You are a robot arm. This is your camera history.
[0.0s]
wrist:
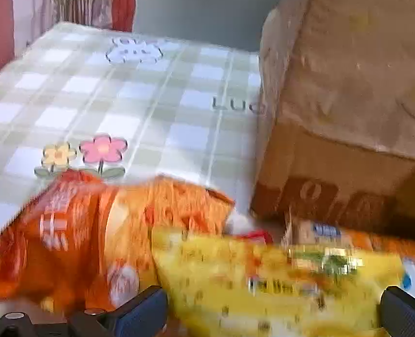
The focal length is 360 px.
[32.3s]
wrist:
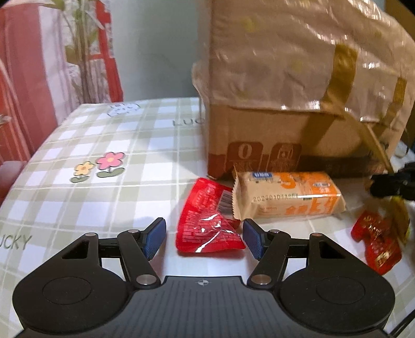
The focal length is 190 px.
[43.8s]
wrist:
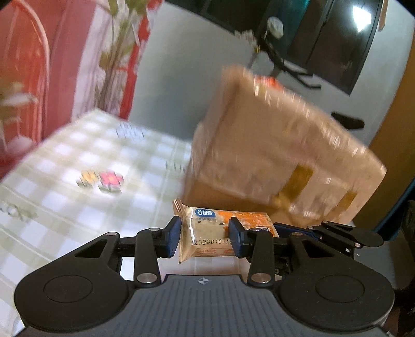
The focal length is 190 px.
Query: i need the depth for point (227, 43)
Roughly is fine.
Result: 1.25 m
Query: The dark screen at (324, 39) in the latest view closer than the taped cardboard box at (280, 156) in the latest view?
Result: No
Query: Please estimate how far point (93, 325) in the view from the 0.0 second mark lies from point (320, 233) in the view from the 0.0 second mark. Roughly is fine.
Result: 0.17 m
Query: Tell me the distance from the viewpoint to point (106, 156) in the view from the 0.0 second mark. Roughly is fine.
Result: 0.30 m
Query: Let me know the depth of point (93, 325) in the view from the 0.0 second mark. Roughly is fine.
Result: 0.09 m
